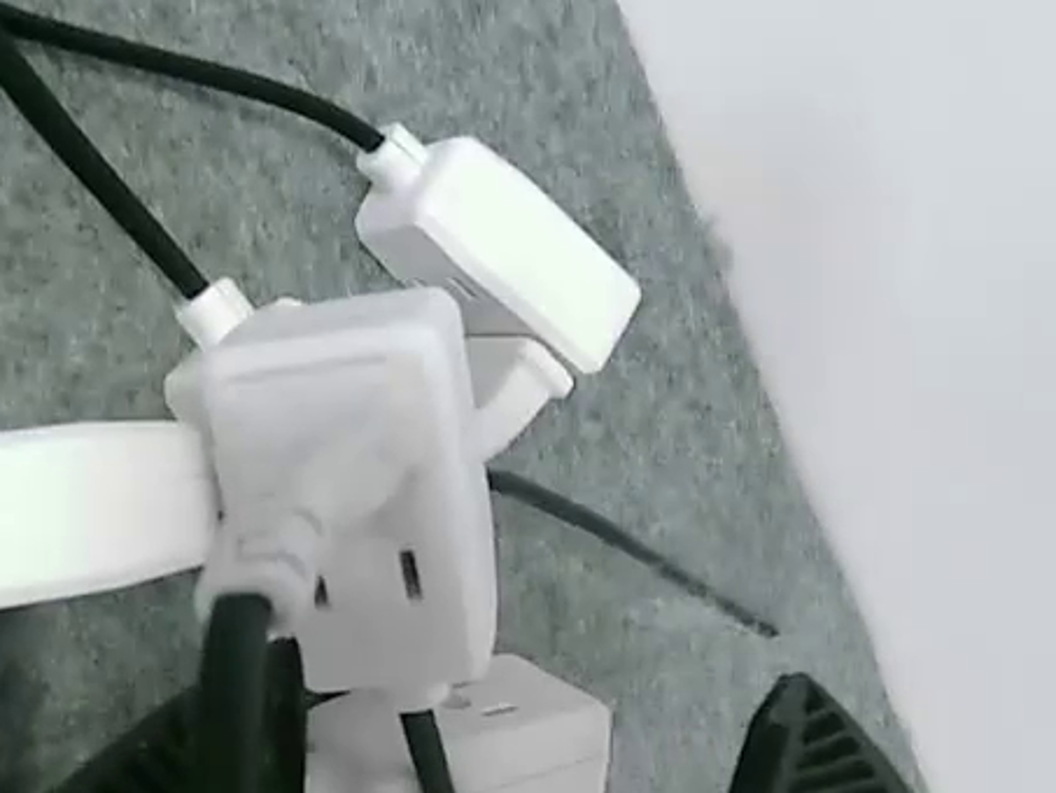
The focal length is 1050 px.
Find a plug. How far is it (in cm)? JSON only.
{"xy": [453, 222], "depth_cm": 17.8}
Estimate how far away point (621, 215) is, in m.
0.24
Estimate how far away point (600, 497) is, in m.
0.23
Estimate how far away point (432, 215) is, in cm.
17.7
